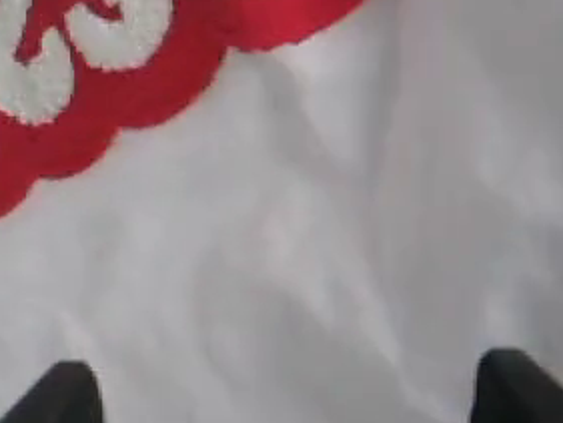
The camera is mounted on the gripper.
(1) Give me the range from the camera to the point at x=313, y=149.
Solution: Looks like 18.8 centimeters.
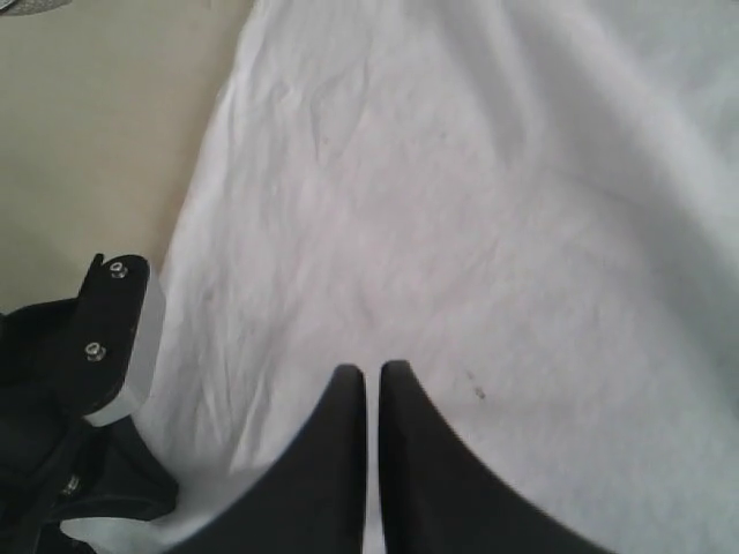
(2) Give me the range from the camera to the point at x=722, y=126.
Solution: Looks like 20.7 centimeters.
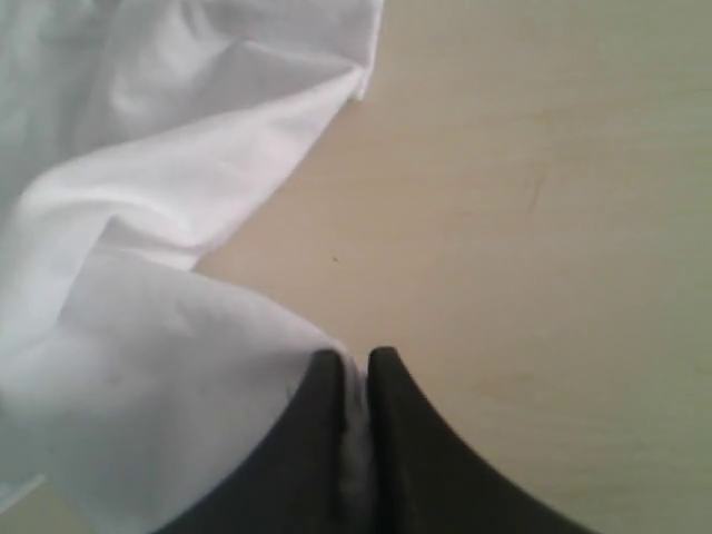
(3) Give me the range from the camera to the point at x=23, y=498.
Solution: Looks like 26.2 centimeters.
